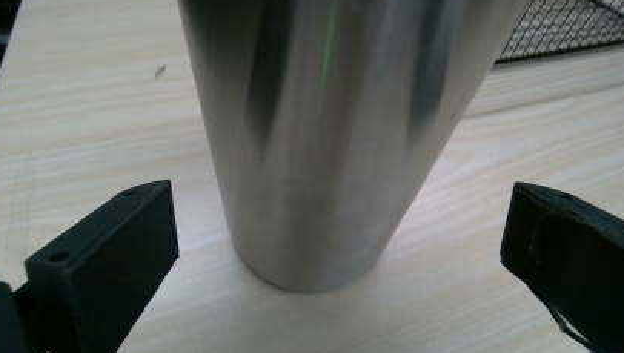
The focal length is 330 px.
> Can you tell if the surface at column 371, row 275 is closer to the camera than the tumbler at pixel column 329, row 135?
No
